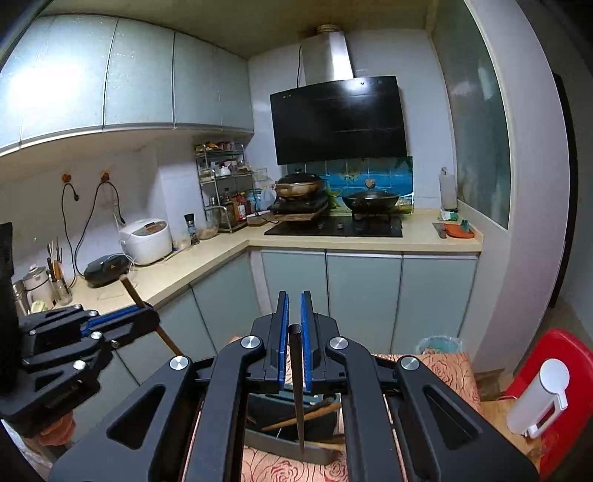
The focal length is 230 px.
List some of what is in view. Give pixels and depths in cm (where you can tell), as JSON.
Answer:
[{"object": "white kettle", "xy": [537, 400]}, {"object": "holder", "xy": [292, 438], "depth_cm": 24.8}, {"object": "dark chopstick", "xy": [297, 386]}]

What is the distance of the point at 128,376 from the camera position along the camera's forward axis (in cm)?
54.9

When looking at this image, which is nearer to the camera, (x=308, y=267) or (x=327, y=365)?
(x=327, y=365)

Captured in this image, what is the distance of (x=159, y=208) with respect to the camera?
1.168 m

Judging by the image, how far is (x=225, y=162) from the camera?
1.436 m

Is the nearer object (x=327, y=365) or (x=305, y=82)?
(x=327, y=365)

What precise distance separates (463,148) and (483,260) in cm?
64.3

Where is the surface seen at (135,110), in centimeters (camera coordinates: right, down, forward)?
(-72.5, -60.6, 71.6)

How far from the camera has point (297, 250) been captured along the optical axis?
1146mm

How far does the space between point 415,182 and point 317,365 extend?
1.508 metres

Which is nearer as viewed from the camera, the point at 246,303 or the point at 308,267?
the point at 308,267

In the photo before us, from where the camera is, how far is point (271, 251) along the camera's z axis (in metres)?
1.210

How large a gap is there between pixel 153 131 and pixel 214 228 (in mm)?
702

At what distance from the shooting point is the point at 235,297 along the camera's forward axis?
1.172 meters

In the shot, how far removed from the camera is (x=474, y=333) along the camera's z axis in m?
0.727

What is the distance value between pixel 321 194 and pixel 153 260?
1045mm

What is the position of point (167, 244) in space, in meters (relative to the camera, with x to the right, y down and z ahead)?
(-0.673, 0.007, 1.077)

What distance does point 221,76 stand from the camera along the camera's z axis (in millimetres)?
1181
